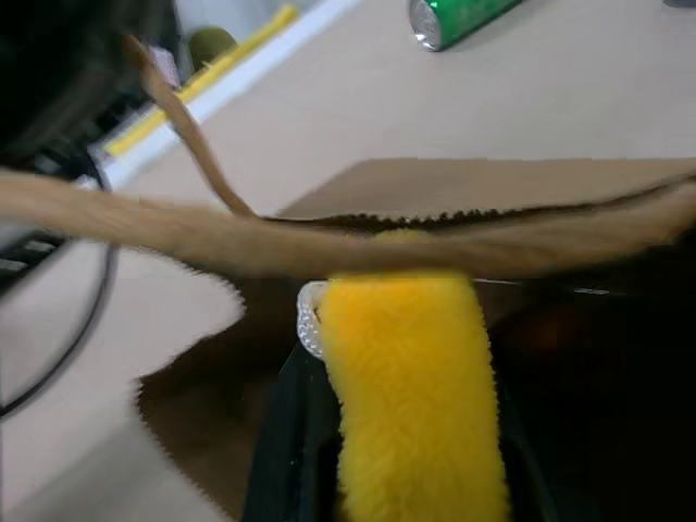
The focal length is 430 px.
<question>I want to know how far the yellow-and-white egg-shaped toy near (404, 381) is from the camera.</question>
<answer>Approximately 5.8 cm.</answer>
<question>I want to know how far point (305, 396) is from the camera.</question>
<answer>Approximately 7.0 cm.</answer>
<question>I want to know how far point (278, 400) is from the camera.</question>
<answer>Approximately 7.1 cm.</answer>
